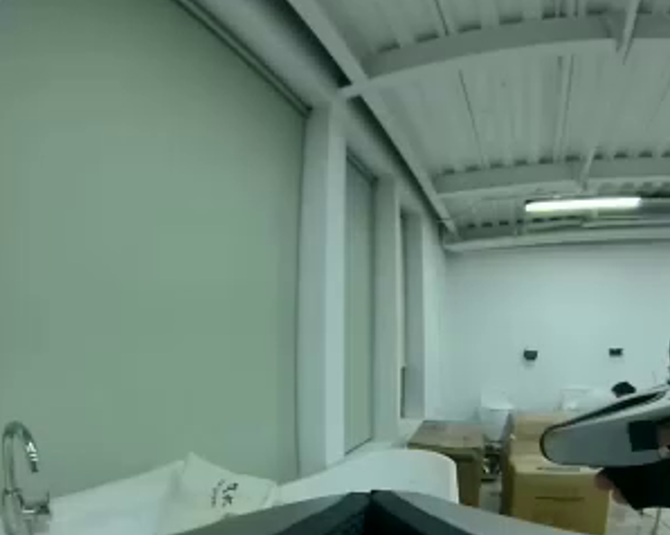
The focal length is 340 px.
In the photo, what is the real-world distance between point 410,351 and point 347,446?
56.73 inches

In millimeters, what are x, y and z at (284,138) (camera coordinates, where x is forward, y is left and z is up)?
(1874, 284, 719)

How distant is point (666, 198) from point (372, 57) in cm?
355.7

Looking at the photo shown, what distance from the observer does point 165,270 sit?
1.13 meters

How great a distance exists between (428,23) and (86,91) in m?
1.75

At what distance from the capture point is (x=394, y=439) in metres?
2.36

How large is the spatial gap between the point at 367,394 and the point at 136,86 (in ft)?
7.55

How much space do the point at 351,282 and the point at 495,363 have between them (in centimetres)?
284.5

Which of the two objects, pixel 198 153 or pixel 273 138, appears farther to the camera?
pixel 273 138

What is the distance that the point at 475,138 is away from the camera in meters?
2.78

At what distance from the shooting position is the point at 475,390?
13.428 ft

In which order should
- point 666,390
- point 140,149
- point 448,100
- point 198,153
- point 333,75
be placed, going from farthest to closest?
1. point 448,100
2. point 333,75
3. point 198,153
4. point 140,149
5. point 666,390

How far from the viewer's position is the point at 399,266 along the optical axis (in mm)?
2739

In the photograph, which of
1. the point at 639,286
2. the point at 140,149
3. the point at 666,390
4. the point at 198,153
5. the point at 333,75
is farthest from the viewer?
the point at 639,286

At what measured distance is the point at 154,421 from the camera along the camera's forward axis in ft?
3.22

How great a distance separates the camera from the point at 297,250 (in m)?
1.89

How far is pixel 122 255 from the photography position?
996 mm

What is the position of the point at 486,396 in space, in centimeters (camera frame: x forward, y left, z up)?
(385.5, -193.1, -162.6)

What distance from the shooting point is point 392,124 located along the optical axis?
237.7 centimetres

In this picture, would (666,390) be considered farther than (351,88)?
No

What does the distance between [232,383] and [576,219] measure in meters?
4.27

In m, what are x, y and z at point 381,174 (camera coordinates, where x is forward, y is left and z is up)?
(2.886, -0.383, 0.804)
